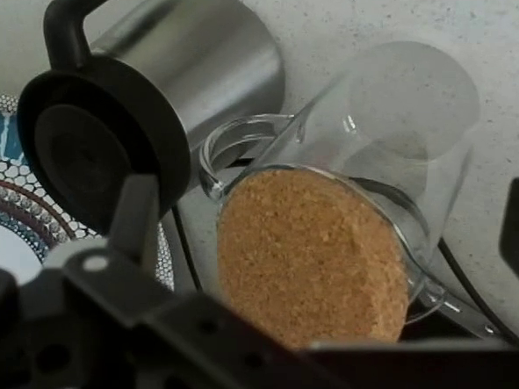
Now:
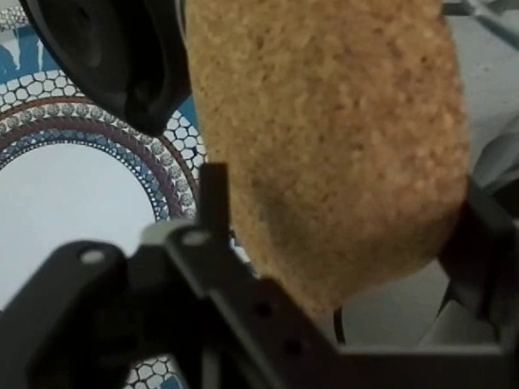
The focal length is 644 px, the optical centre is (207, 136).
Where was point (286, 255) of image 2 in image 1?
hidden
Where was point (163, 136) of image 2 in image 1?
[61, 217]
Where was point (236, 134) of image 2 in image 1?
[279, 296]
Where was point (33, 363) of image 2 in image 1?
on the gripper
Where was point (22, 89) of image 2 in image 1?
out of view
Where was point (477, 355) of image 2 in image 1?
on the gripper
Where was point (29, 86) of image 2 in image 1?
out of view
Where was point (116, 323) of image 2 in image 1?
on the gripper
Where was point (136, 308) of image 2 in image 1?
on the gripper
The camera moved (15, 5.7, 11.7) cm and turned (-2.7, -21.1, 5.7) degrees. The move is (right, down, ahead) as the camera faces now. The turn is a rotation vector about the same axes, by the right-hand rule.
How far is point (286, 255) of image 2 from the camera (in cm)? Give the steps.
In image 1: hidden, so can't triangulate
Depth ≈ 16.2 cm
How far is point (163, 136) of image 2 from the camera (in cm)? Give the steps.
In image 1: (61, 217)
Lens distortion: small
With the camera's turn undone = (61, 217) rotated by (2.7, 21.1, -5.7) degrees = (308, 187)
Parallax in x = 308 - 163 = 145 px
Pixels from centre = 308 - 207 = 101 px
Depth = (focal length · move right - pixels from centre · move ahead) / parallax = (644 · 15 - 101 · 11.7) / 145 = (9660 - 1181.7) / 145 = 8478.3 / 145 = 58.5 cm
